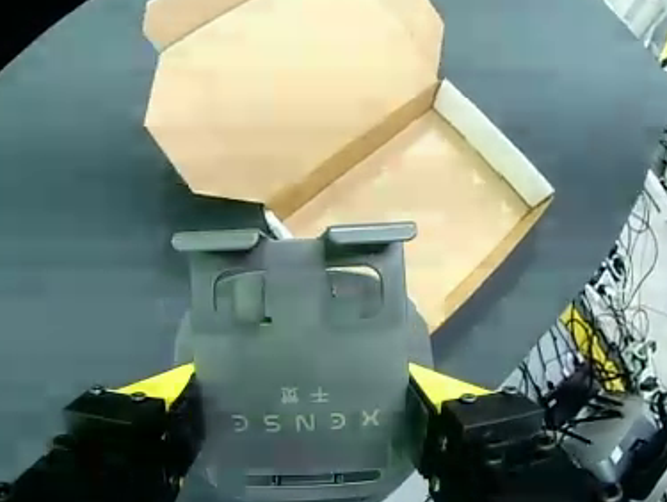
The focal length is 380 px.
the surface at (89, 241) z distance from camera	29.6 cm
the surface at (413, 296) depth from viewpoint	29.6 cm
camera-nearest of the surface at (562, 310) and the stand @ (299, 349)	the stand @ (299, 349)
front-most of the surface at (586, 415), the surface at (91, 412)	the surface at (91, 412)
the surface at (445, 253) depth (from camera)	30.4 cm
